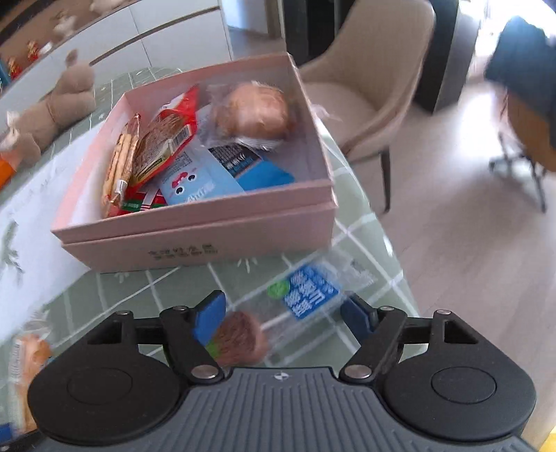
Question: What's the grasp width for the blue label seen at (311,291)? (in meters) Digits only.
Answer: 0.031

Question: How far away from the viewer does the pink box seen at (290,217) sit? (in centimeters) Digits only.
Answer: 14.1

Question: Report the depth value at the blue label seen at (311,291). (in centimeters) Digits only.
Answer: 16.6

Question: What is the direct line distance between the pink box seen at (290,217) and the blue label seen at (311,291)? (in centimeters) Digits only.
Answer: 5.5

